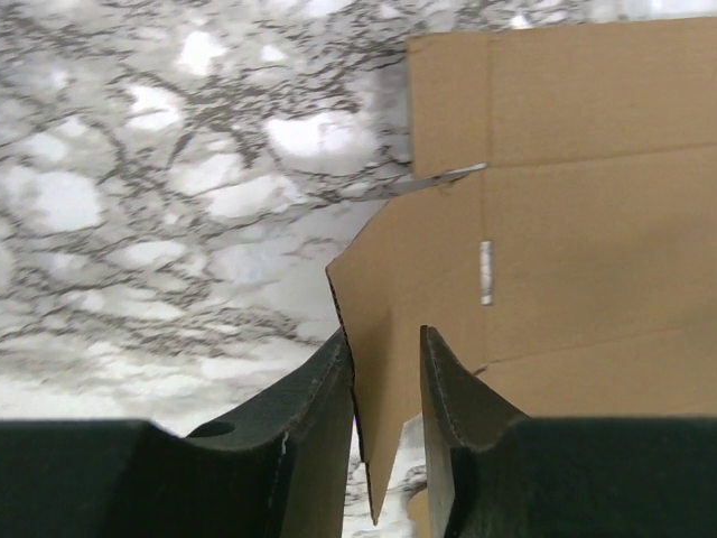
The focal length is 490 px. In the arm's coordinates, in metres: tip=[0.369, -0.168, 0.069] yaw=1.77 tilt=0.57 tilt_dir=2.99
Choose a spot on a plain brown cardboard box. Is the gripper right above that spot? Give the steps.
Plain brown cardboard box: pixel (666, 137)
Going straight down, the gripper lands at: (384, 329)
Offset right in the picture ≈ 0.127 m
Offset up in the picture ≈ 0.055 m
Picture right, in the arm's axes = (cos(yaw), sin(yaw)) = (cos(1.77), sin(1.77)) = (-0.198, 0.980)
Picture up, in the arm's axes = (-sin(yaw), cos(yaw)) = (-0.980, -0.198)
Move = offset right × picture right + offset up × picture up = 0.127 × (-0.198, 0.980) + 0.055 × (-0.980, -0.198) = (-0.079, 0.114) m
Goal = tip + move = (0.369, -0.168) + (-0.079, 0.114) = (0.290, -0.054) m
Length of the move = √((-0.079)² + 0.114²) = 0.139 m
Lined up (within 0.02 m)? 0.139 ≥ 0.02, so no
